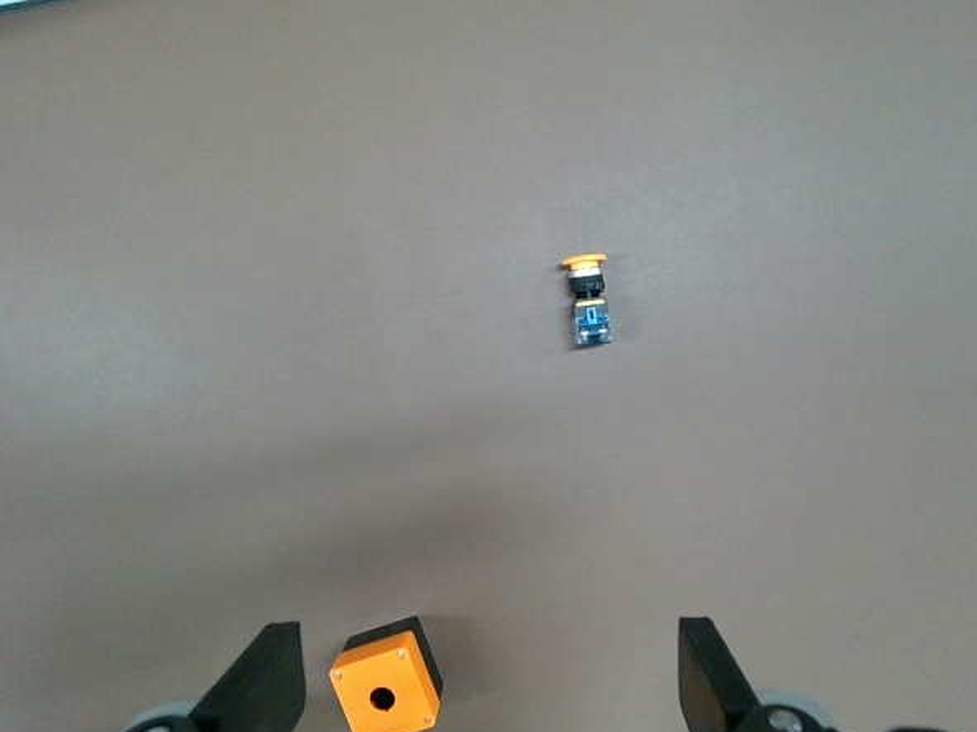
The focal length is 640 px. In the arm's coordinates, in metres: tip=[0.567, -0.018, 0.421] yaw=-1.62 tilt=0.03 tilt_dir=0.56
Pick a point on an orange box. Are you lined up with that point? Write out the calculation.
Orange box: pixel (387, 681)
Where the gripper would land: (524, 422)
Error right in the image ≈ -0.119 m
Error up in the image ≈ -0.218 m
Image right, in the arm's axes = (cos(yaw), sin(yaw)) = (cos(-1.62), sin(-1.62)) = (-0.049, -0.999)
Image up, in the arm's axes = (-sin(yaw), cos(yaw)) = (0.999, -0.049)
Move = error right × image right + error up × image up = -0.119 × (-0.049, -0.999) + (-0.218) × (0.999, -0.049) = (-0.212, 0.130) m
Goal = tip + move = (0.567, -0.018) + (-0.212, 0.130) = (0.355, 0.112) m
Length of the move = √((-0.212)² + 0.130²) = 0.249 m
Lined up (within 0.02 m)? 0.249 ≥ 0.02, so no
